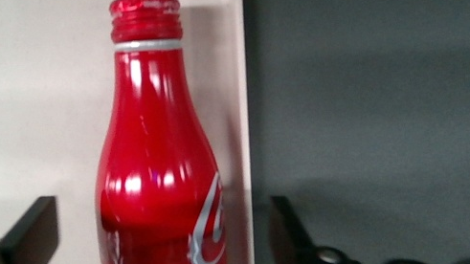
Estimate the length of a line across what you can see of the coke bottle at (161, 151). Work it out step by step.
Physical size ≈ 4.4 cm
Edges: (101, 156), (210, 148)
Size in the image = √((210 - 101)² + (156 - 148)²) = 109 px
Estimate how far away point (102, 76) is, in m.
0.18
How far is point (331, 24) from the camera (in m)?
0.17
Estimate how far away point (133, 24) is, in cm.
14.1
